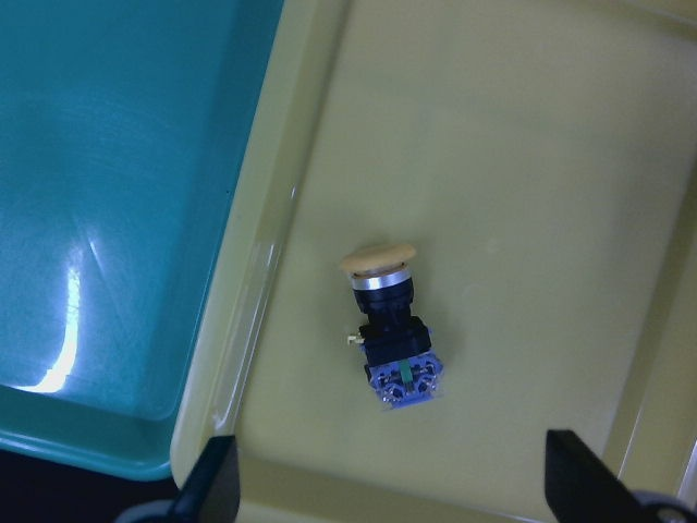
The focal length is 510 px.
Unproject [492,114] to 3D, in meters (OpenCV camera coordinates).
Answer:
(0.073, -0.075, 0.260)

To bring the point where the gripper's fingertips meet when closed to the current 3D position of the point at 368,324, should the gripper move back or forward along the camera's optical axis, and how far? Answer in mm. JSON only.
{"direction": "forward", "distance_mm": 104}

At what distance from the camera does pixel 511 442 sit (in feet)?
0.90

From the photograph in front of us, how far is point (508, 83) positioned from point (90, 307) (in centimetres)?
24.2

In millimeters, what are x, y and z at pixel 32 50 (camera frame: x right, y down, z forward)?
(-156, -103, 246)

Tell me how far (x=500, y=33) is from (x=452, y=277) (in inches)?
4.99

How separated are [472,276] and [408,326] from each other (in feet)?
0.16

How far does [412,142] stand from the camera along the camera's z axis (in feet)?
0.85

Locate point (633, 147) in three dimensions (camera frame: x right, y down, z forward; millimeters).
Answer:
(148, -60, 266)

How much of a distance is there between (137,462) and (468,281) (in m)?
0.19

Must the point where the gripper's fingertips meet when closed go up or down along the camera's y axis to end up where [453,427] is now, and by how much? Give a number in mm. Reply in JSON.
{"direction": "down", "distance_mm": 32}

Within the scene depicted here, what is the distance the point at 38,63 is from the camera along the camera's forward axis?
0.809 ft

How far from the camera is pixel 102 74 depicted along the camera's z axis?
0.816ft

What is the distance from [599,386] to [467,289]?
0.09 metres

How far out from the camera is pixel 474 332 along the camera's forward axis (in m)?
0.27

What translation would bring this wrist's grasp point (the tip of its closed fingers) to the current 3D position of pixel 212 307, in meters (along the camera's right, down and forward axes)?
(-0.075, -0.036, 0.073)

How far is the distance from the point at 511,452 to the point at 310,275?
146 mm

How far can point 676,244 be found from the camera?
10.63 inches

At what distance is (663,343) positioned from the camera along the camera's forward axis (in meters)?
0.27

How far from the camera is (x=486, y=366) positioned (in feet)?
0.89

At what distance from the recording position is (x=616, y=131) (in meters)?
0.26

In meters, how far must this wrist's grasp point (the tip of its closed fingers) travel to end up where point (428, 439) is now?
0.12
